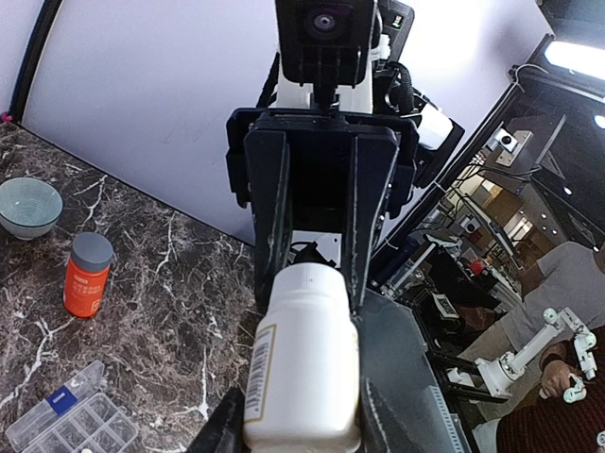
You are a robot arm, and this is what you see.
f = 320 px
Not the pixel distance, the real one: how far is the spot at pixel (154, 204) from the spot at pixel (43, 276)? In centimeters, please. 31.5 centimeters
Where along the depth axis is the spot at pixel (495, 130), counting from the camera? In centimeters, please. 69.2 centimeters
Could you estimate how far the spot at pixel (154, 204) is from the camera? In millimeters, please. 640 millimeters
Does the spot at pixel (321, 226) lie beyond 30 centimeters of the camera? no
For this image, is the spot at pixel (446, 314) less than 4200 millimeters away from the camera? yes
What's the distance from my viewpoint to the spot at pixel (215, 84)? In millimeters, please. 609 millimeters
